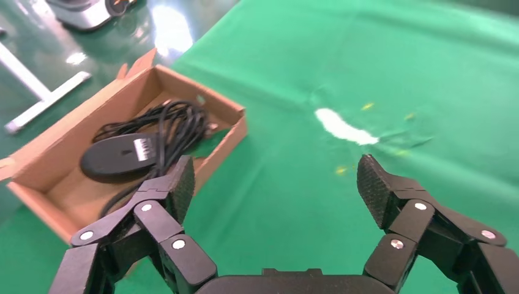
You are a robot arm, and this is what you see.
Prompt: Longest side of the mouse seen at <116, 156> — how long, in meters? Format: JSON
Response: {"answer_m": 0.091}

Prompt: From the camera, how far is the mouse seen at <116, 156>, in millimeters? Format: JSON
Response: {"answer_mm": 336}

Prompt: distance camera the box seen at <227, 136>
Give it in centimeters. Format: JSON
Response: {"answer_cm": 34.2}

